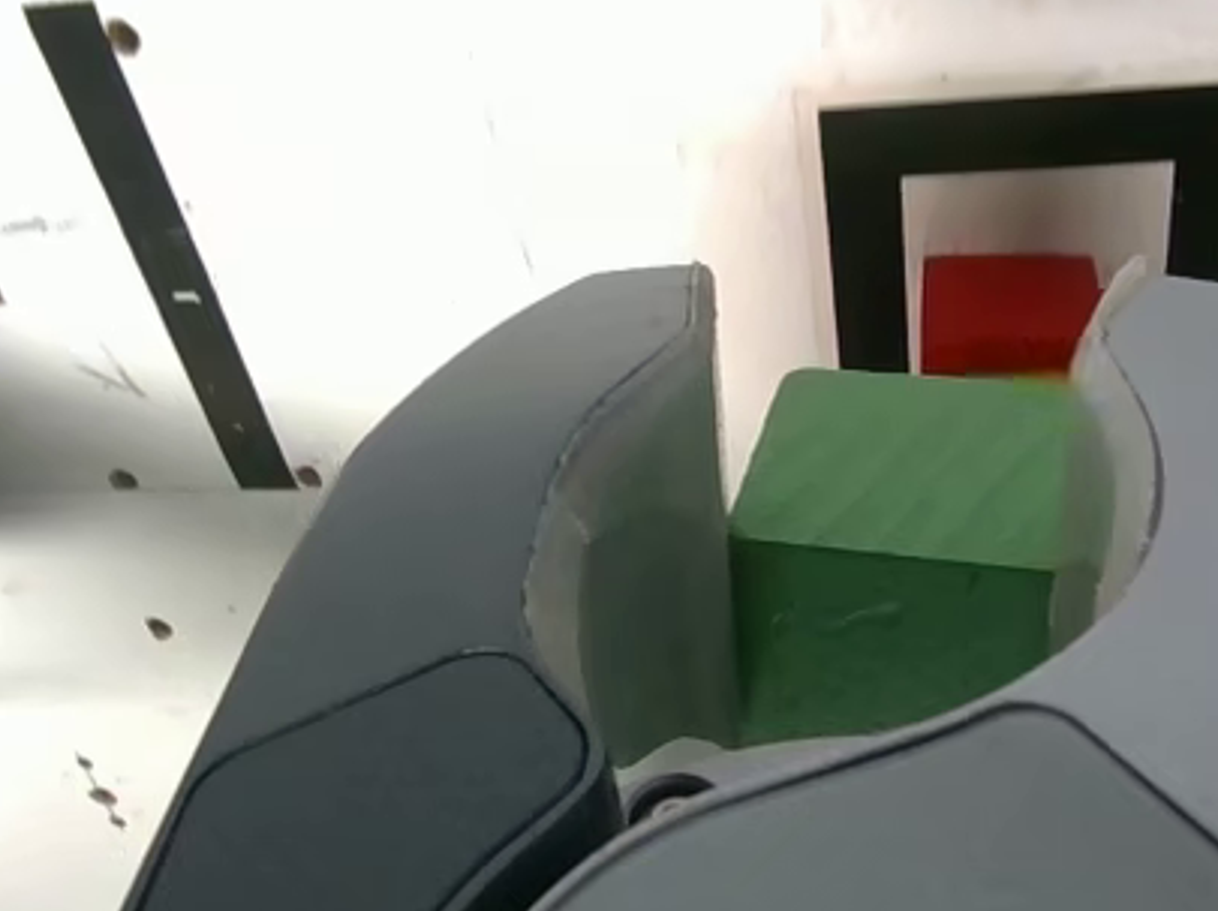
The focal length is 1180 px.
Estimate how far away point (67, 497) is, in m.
0.378
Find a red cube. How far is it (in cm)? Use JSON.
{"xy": [1002, 311], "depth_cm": 26.4}
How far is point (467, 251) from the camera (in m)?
0.304
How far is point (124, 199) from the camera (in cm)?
31.1
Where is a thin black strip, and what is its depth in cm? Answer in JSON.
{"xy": [94, 85], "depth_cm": 29.4}
